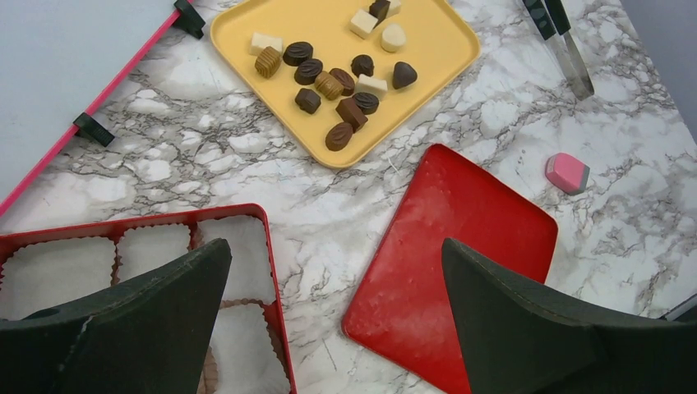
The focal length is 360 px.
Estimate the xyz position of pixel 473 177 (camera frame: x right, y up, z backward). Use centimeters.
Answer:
(15.1, 2.9, -44.2)

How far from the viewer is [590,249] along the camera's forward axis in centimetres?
47.4

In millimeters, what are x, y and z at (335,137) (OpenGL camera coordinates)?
(-17, 69, -386)

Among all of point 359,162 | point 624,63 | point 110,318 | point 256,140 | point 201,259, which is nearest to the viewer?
point 110,318

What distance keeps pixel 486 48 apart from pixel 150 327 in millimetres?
554

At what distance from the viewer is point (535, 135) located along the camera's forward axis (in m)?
0.497

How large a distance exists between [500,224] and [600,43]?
414 mm

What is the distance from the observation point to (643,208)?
52.4cm

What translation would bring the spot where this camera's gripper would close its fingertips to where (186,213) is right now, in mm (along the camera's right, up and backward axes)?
(-123, 9, -131)

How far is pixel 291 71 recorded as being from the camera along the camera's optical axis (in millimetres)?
405

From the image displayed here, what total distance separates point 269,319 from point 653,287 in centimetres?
52.4

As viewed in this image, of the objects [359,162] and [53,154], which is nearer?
[53,154]

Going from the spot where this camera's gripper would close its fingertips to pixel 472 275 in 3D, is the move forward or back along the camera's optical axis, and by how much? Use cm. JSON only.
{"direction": "back", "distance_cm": 3.5}

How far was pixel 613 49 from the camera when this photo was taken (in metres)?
0.604

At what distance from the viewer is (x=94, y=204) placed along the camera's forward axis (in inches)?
12.41

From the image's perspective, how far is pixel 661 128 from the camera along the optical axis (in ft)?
1.925

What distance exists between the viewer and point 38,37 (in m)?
0.271

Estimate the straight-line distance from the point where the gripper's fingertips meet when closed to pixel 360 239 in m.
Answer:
0.234

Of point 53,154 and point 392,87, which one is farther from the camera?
point 392,87

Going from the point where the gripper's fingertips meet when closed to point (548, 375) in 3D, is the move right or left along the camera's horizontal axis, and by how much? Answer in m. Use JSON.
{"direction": "right", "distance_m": 0.047}

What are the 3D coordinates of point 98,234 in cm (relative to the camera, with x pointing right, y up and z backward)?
(-21.1, -2.8, -29.3)

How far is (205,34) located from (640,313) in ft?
2.121

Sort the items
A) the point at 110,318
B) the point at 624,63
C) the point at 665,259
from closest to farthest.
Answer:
the point at 110,318 < the point at 665,259 < the point at 624,63

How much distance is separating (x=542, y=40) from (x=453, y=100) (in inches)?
8.72

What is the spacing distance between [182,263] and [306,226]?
0.256 meters

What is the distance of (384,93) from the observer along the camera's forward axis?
417 mm

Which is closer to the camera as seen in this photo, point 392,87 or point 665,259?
point 392,87
